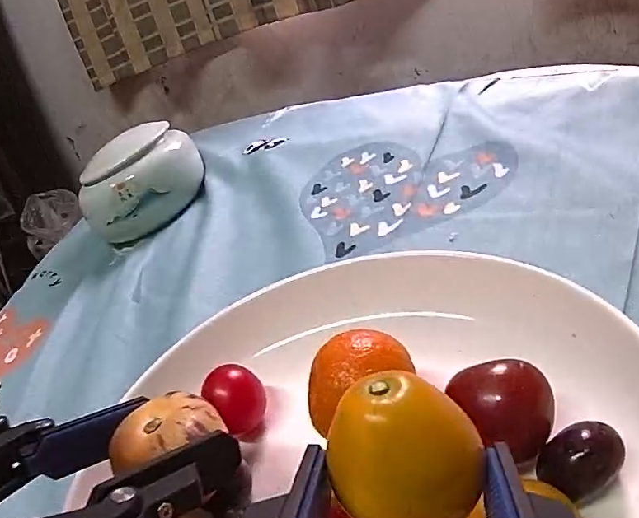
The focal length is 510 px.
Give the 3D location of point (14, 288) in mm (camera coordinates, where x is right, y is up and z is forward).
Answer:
(-1134, -64, 1628)

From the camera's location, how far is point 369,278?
249 mm

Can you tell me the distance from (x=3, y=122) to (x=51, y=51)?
0.851ft

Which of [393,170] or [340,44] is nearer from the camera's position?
[393,170]

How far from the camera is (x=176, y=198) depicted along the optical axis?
48.9cm

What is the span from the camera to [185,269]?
0.388 meters

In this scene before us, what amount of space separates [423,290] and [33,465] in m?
0.184

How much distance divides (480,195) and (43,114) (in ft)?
5.274

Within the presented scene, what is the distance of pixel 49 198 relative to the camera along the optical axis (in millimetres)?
1124

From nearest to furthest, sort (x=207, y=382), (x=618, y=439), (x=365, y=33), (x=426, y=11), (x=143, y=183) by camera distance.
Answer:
(x=618, y=439), (x=207, y=382), (x=143, y=183), (x=426, y=11), (x=365, y=33)

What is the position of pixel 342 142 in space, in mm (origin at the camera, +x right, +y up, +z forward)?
(19, 107, 456)

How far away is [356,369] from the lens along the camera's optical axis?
17.8 cm

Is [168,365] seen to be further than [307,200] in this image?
No

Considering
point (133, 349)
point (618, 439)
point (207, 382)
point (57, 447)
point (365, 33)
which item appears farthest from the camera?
point (365, 33)

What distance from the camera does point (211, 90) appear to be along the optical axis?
1.195 meters

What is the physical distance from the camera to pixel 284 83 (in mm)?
1116

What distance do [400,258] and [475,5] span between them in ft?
2.649

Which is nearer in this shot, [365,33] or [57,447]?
[57,447]

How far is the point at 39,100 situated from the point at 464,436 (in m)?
1.744

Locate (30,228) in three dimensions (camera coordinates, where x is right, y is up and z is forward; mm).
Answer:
(-688, 94, 1060)

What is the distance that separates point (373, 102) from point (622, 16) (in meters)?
0.587

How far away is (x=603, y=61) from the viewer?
79.7 centimetres

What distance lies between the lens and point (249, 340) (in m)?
0.255
